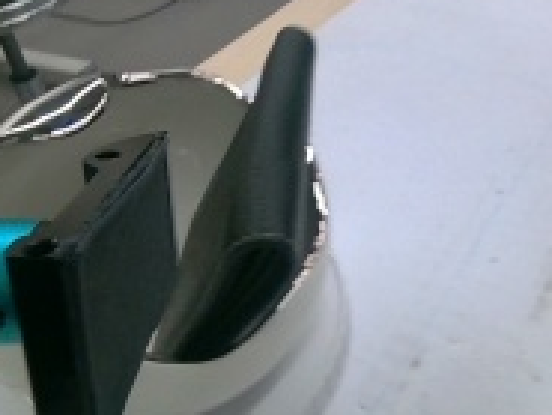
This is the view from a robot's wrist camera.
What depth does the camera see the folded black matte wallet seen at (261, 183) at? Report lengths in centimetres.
17.8
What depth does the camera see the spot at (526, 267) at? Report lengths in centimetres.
29.9
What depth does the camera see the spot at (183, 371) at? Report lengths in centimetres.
20.1
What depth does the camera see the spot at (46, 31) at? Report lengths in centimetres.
201.8
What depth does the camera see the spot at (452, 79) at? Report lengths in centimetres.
42.6
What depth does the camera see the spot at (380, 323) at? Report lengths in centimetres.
28.7
